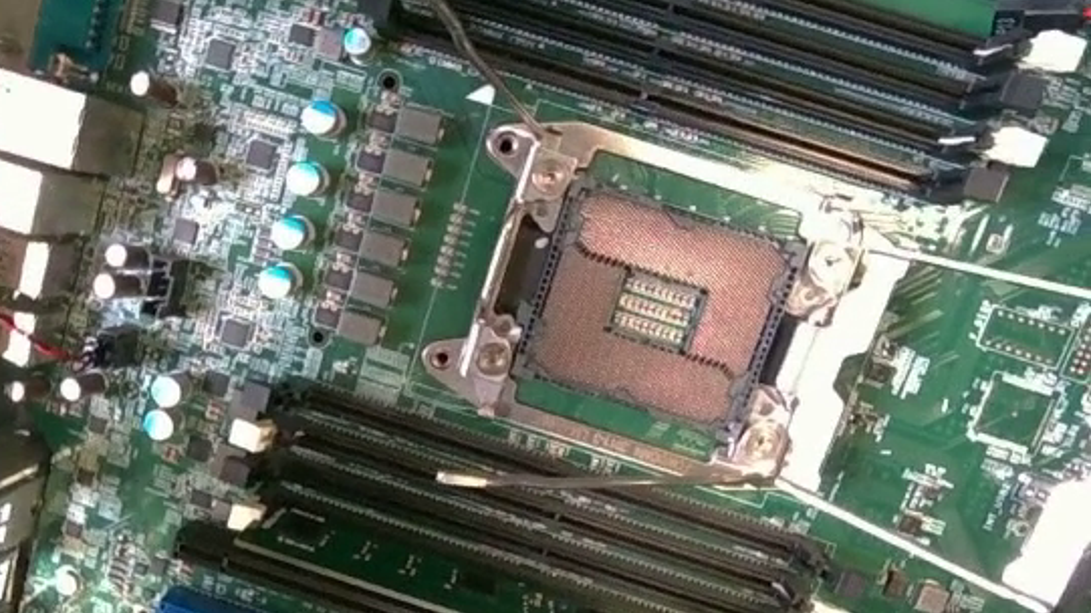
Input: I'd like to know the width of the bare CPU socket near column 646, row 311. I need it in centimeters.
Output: About 5.8 cm across.
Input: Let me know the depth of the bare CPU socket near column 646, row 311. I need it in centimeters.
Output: Around 19.9 cm.
